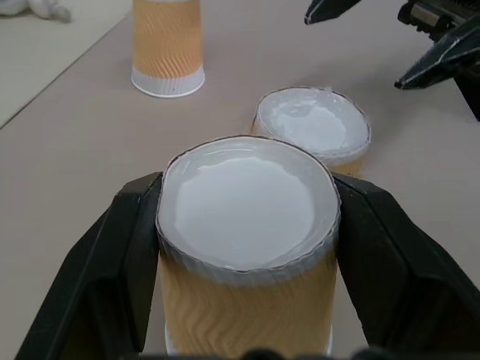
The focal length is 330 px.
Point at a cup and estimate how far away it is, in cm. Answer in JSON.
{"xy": [168, 70], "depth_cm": 28.7}
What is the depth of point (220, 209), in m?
0.09
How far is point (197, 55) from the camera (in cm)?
29.3
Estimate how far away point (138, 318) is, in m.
0.07
